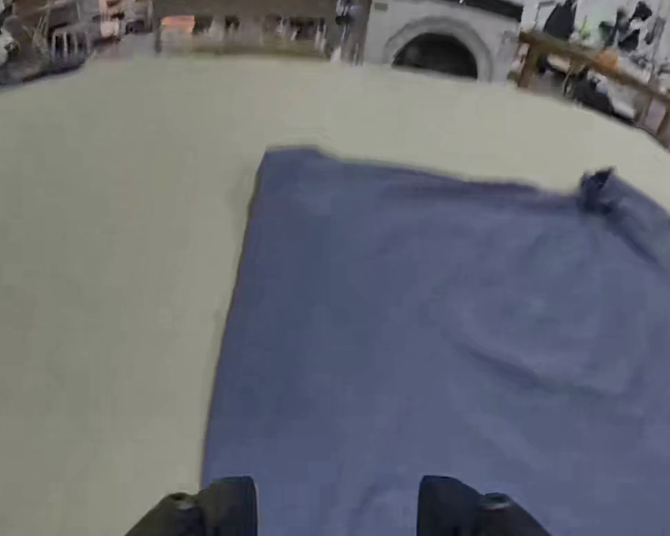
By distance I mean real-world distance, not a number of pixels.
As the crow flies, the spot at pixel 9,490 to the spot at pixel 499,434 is 29 cm.
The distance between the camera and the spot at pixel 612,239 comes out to 42 cm.
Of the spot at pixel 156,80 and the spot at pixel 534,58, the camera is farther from the spot at pixel 534,58.
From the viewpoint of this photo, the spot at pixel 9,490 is 14 cm away.
